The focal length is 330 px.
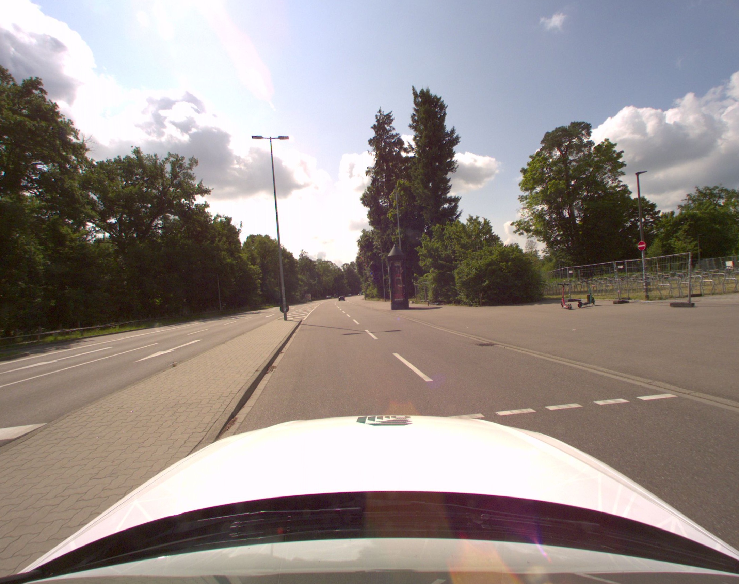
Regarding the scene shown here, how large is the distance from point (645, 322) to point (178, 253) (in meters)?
46.2

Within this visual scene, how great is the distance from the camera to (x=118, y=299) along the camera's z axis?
3517 cm

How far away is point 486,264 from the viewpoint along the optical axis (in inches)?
837

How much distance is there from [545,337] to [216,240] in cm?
5035

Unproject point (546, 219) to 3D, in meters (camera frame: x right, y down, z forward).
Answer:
(22.86, -9.18, 41.77)

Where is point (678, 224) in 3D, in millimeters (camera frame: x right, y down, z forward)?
(69697, -14954, 72101)

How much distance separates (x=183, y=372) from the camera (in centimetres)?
718

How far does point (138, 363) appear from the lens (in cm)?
947

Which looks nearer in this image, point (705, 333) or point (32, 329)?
point (705, 333)

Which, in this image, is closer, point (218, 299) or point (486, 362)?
point (486, 362)

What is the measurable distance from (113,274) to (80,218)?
57.5 ft

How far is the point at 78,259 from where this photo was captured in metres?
30.9

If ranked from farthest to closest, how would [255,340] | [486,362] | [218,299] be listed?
[218,299]
[255,340]
[486,362]

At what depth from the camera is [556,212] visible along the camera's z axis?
42.2m

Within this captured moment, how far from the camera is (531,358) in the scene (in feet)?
23.6

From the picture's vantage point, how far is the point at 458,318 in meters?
16.1

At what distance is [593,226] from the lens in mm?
39662

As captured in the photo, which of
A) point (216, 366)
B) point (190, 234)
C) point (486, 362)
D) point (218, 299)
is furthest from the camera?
point (218, 299)

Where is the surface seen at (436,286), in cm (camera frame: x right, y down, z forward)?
(596, -46, 2864)

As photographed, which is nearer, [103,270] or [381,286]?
[103,270]

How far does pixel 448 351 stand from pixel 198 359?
6.53 metres

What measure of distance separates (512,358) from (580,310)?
30.4 ft

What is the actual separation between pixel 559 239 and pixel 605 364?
45.9 meters
